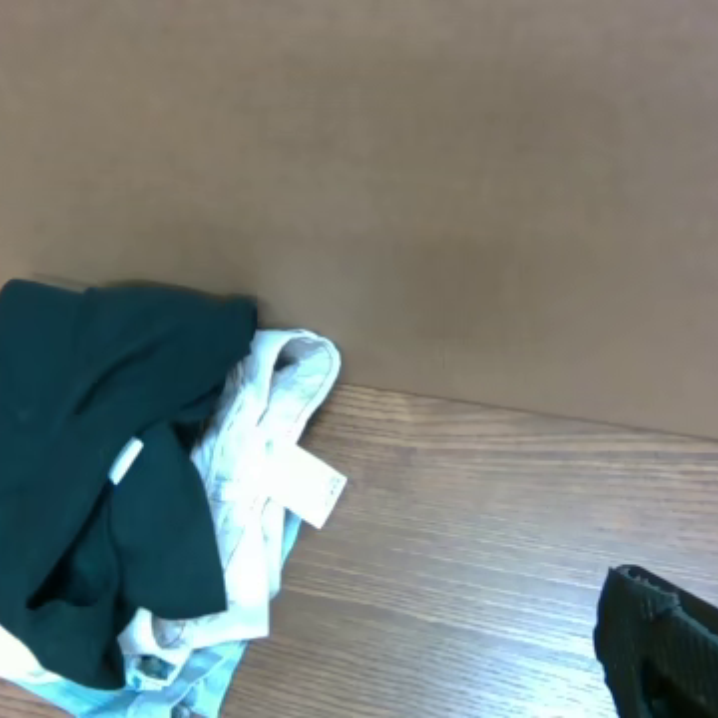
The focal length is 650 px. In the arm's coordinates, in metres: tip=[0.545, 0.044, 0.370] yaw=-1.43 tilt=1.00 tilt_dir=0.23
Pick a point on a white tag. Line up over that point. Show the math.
White tag: at (316, 489)
Where the gripper would land: (366, 713)
Gap right in the picture ≈ -0.024 m
Gap up in the picture ≈ 0.126 m
Picture right, in the arm's axes = (cos(yaw), sin(yaw)) = (cos(-1.43), sin(-1.43)) = (0.140, -0.990)
Picture up, in the arm's axes = (-sin(yaw), cos(yaw)) = (0.990, 0.140)
Move = gap right × picture right + gap up × picture up = -0.024 × (0.140, -0.990) + 0.126 × (0.990, 0.140) = (0.121, 0.041) m
New position = tip + move = (0.545, 0.044) + (0.121, 0.041) = (0.666, 0.085) m
Length of the move = √(0.121² + 0.041²) = 0.128 m
Lined up to begin with (within 0.02 m)? 0.128 ≥ 0.02, so no
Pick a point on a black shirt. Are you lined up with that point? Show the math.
Black shirt: at (50, 461)
Where the gripper would land: (366, 713)
Gap right in the picture ≈ -0.167 m
Gap up in the picture ≈ 0.120 m
Picture right, in the arm's axes = (cos(yaw), sin(yaw)) = (cos(-1.43), sin(-1.43)) = (0.140, -0.990)
Picture up, in the arm's axes = (-sin(yaw), cos(yaw)) = (0.990, 0.140)
Move = gap right × picture right + gap up × picture up = -0.167 × (0.140, -0.990) + 0.120 × (0.990, 0.140) = (0.095, 0.182) m
New position = tip + move = (0.545, 0.044) + (0.095, 0.182) = (0.640, 0.226) m
Length of the move = √(0.095² + 0.182²) = 0.205 m
Lined up (within 0.02 m)? 0.205 ≥ 0.02, so no
